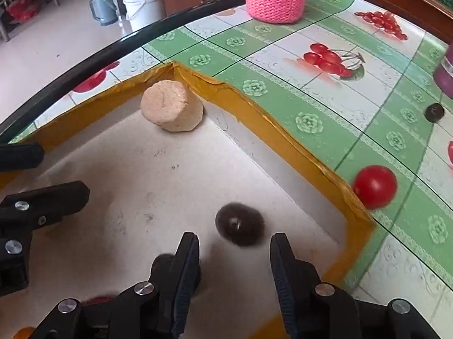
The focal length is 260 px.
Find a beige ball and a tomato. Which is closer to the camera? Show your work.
Beige ball: pixel (170, 105), depth ≈ 16.6 cm
Tomato: pixel (374, 185), depth ≈ 14.5 cm
Depths: 14.5 < 16.6
Closer to the camera: tomato
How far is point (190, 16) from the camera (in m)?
0.283
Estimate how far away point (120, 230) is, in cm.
14.9
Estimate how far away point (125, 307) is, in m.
0.066
